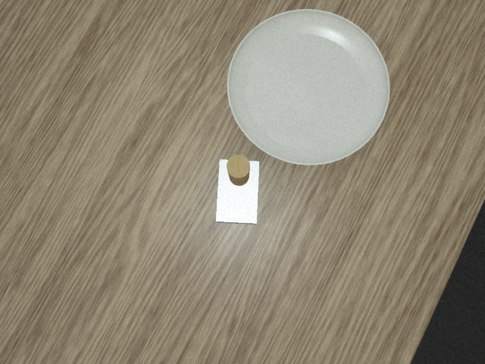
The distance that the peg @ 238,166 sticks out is 6.1 centimeters.
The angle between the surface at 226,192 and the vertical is 90°.
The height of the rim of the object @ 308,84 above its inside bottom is 1.8 centimeters.
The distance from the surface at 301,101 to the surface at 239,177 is 15.5 centimeters.
